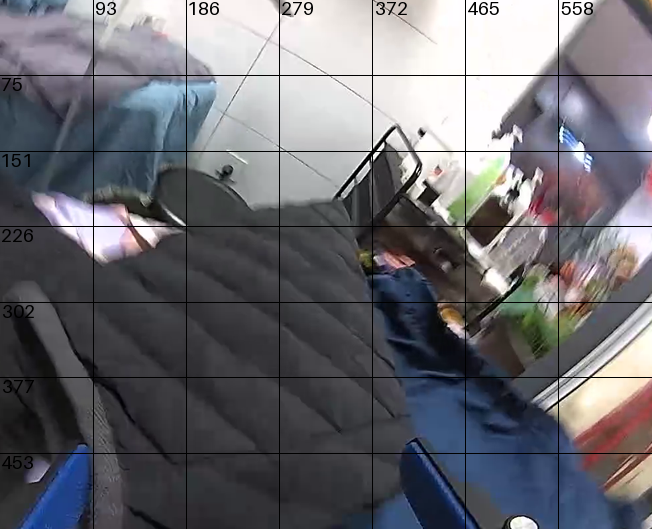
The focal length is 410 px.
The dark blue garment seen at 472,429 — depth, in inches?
12.1
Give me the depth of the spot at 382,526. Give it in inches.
7.1
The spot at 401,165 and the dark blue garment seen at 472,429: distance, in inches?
28.2
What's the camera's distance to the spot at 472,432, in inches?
12.0
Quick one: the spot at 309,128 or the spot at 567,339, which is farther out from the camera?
spot at 567,339
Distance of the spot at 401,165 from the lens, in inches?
36.4
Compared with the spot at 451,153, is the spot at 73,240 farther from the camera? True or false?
false
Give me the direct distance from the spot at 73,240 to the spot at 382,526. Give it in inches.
15.3
